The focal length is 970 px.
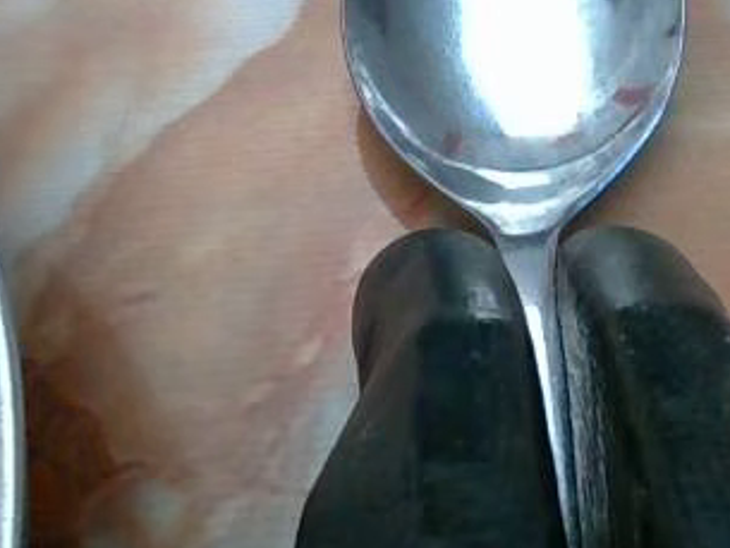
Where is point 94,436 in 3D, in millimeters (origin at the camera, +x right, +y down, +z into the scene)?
(-30, 18, 106)

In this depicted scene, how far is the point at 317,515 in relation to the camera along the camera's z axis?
0.068 metres

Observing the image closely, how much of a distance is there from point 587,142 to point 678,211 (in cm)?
1.5

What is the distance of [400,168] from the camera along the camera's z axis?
122 mm

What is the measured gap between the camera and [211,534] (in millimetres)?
100

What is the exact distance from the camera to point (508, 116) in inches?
4.82

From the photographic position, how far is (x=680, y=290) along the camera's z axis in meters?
0.085

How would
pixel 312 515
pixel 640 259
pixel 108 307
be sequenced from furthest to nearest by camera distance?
pixel 108 307 > pixel 640 259 > pixel 312 515

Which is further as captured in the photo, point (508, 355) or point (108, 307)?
point (108, 307)

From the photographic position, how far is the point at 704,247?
0.111 m

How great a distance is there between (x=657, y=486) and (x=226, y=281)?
2.60 inches

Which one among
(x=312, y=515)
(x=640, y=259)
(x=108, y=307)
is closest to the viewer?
(x=312, y=515)

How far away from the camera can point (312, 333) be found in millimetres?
111

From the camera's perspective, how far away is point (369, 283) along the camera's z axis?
4.24 inches

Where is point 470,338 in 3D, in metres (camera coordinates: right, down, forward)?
(0.009, 0.005, 0.080)

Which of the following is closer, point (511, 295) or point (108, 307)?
point (511, 295)

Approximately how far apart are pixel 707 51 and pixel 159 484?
3.40 inches

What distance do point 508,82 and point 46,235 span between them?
0.061 metres

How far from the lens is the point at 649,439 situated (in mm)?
64

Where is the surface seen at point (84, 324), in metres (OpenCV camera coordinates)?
(-0.033, 0.006, 0.114)

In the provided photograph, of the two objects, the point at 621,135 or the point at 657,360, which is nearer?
the point at 657,360

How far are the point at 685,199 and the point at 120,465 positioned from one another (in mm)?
71
